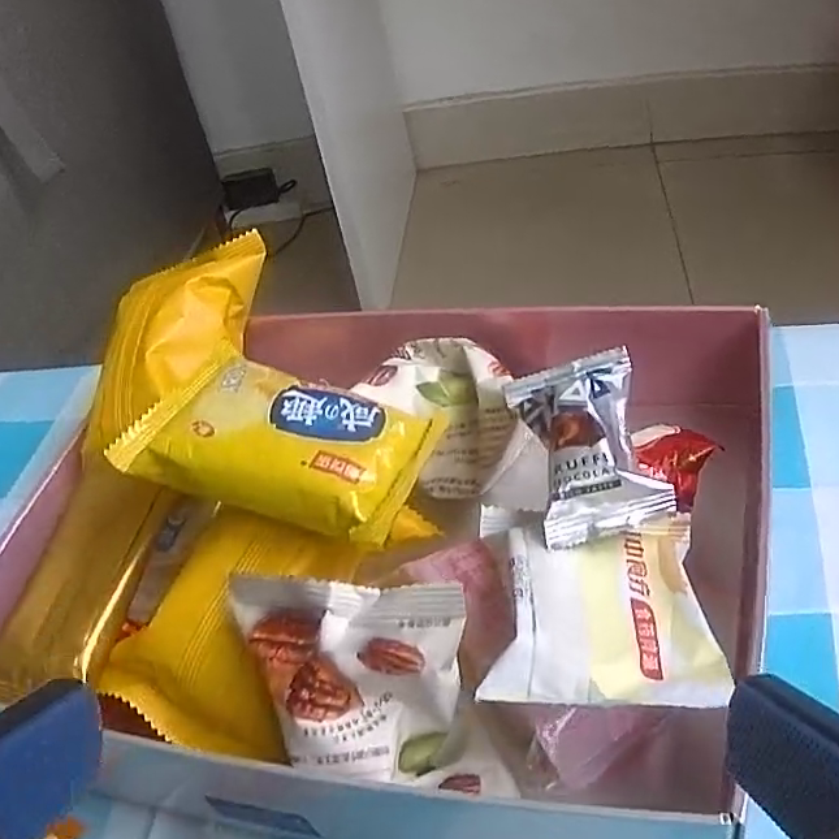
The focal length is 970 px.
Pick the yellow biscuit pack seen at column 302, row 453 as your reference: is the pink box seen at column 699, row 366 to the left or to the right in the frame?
right

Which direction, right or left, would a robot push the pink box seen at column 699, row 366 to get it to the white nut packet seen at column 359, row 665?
left

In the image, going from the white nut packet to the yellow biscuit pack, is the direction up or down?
up

